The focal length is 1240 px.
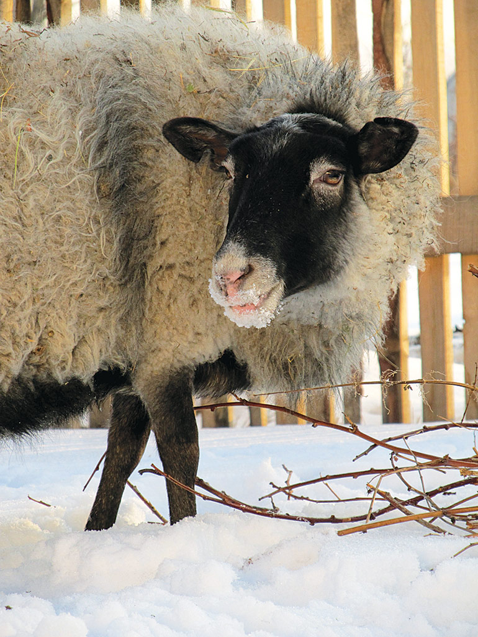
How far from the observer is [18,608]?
9.82 feet

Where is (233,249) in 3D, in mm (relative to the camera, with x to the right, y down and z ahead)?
(-17, -219, 3916)

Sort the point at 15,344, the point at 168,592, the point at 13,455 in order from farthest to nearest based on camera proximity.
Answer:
the point at 13,455
the point at 15,344
the point at 168,592

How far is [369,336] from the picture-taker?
5332 mm

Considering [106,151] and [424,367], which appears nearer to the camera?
[106,151]

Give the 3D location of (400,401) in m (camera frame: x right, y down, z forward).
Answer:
(1.20, 0.61, 9.20)

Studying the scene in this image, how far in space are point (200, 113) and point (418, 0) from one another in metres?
4.28

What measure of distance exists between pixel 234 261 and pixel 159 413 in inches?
35.8

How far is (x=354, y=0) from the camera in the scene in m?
8.91

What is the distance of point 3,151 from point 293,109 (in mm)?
1149

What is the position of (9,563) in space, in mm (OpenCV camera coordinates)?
(-771, 823, 4164)

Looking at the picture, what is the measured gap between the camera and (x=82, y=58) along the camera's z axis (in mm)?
4852

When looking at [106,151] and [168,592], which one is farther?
[106,151]

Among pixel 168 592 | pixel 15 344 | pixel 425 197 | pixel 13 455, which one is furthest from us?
pixel 13 455

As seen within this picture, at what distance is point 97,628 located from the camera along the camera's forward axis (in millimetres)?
2842

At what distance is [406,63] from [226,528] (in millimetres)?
18112

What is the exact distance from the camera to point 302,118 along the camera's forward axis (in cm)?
450

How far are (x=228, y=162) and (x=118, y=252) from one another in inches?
20.3

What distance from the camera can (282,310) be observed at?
484 cm

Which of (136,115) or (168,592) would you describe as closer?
(168,592)

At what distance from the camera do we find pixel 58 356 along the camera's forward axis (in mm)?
4484

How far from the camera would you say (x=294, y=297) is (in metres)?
4.77

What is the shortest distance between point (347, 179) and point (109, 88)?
0.99 meters
